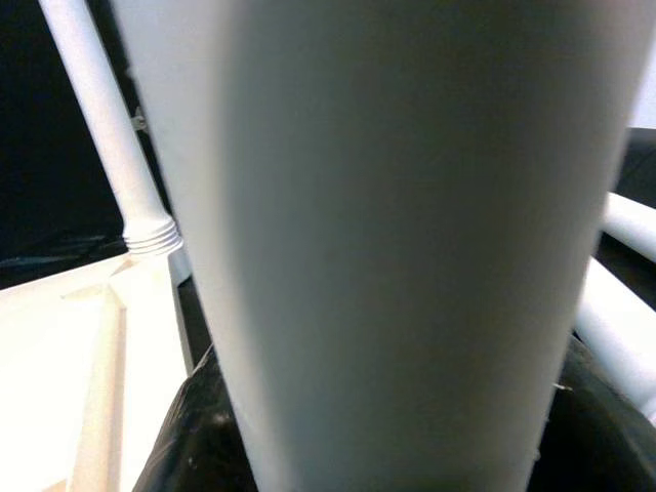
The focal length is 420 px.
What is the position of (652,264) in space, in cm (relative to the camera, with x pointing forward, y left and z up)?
(37.8, -29.7, -2.2)

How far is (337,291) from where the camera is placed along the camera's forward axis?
48mm

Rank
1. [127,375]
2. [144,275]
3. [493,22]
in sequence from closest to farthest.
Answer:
[493,22], [127,375], [144,275]

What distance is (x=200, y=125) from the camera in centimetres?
4.5

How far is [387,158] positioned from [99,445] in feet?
0.71

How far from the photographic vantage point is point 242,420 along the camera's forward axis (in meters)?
0.06

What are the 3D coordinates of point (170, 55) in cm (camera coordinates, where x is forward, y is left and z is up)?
(4.4, 1.7, 2.0)

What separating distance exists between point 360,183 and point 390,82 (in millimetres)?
10

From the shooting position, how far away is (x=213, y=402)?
2.46 inches

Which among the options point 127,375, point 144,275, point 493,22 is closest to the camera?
point 493,22

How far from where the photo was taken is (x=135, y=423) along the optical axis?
20.6cm

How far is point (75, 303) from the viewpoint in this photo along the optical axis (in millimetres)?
328

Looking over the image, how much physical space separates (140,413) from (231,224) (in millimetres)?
207

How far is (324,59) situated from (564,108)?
25 mm

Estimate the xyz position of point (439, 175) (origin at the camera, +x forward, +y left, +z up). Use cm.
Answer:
(4.3, -1.1, 0.7)

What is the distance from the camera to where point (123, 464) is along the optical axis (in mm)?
181

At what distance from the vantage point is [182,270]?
1.317 ft

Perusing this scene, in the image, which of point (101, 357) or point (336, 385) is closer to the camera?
point (336, 385)

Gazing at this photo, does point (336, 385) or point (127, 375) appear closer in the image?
point (336, 385)

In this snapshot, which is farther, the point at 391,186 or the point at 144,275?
the point at 144,275

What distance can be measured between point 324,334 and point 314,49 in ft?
0.10

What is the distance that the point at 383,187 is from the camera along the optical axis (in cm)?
4.3

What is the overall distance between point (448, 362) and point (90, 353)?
0.28 metres
